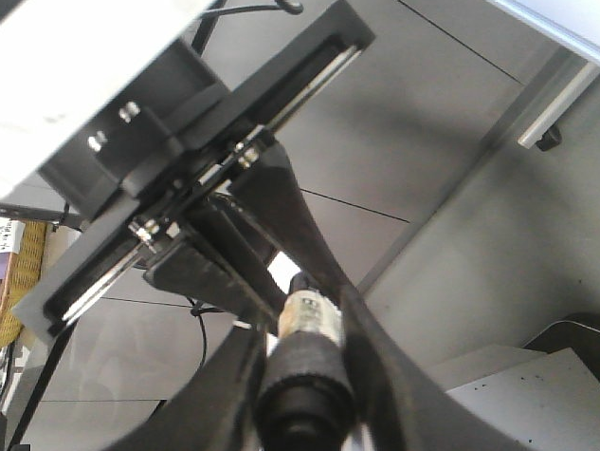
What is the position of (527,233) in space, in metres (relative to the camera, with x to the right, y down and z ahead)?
(0.487, 0.016, 1.010)

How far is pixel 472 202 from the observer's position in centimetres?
113.1

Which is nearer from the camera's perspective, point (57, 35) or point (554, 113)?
point (57, 35)

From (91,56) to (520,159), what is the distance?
43.36 inches

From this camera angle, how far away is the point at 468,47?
2.805 ft

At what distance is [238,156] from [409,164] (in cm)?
91.8

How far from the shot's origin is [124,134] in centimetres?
13.0

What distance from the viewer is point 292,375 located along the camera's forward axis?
3.20 inches

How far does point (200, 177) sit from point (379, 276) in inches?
46.96

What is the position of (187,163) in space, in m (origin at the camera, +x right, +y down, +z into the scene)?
(-0.035, -0.019, 0.145)

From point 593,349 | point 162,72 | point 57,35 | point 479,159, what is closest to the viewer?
point 57,35

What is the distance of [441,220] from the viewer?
1194mm

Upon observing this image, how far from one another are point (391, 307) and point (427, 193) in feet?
1.11

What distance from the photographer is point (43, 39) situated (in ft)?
0.28

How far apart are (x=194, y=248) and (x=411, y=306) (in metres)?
1.13

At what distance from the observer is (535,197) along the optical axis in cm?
100.9

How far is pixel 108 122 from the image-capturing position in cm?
13.5

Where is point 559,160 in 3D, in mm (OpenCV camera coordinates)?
(540, -134, 979)

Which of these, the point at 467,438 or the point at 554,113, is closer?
the point at 467,438

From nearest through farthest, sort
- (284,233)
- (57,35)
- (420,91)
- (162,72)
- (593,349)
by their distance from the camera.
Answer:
(57,35), (162,72), (284,233), (593,349), (420,91)

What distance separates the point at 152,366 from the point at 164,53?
1206 mm

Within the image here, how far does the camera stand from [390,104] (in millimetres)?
892

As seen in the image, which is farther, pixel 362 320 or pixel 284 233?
pixel 284 233
